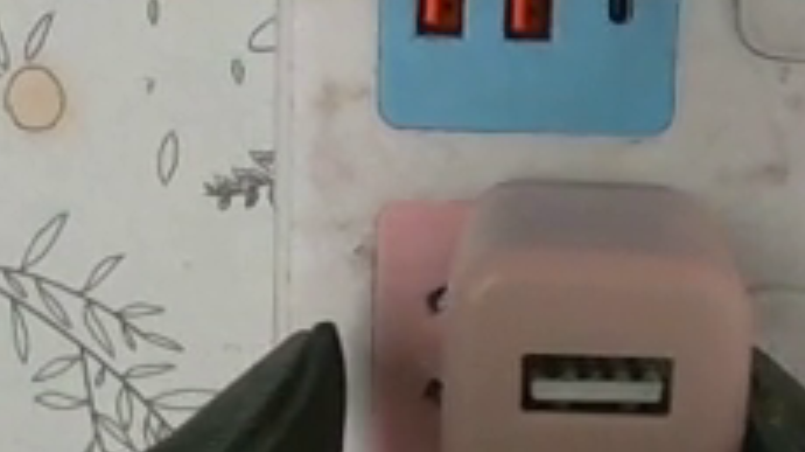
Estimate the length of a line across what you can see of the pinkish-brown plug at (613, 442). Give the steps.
Physical span: about 2.5 cm
Edge pixels: (444, 437), (741, 447)
Span in the image = sqrt((741 - 444)^2 + (447 - 437)^2) = 297 px
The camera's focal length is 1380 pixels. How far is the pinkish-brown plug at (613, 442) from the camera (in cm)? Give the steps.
Distance = focal length * physical span / span in the image = 1380 * 2.5 / 297 = 11.6 cm
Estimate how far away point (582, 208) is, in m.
0.137
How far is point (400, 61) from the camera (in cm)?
15.5
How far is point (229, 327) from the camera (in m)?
0.189
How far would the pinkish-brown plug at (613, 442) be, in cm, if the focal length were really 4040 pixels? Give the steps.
Distance = focal length * physical span / span in the image = 4040 * 2.5 / 297 = 34.0 cm
